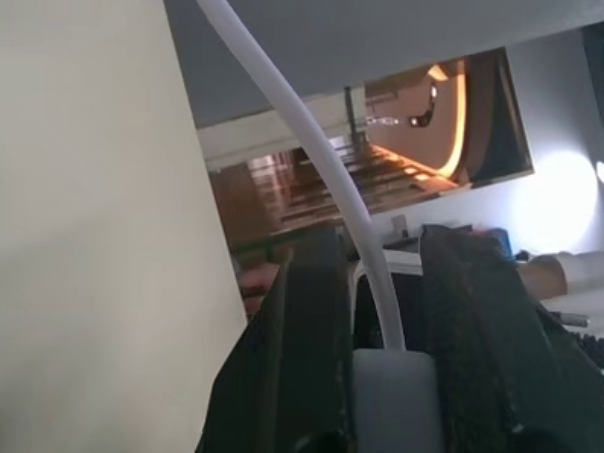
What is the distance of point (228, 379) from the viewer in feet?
0.221

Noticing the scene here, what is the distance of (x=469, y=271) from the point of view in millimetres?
73

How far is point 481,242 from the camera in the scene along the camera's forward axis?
0.079 m

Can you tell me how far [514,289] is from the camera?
7.1 cm

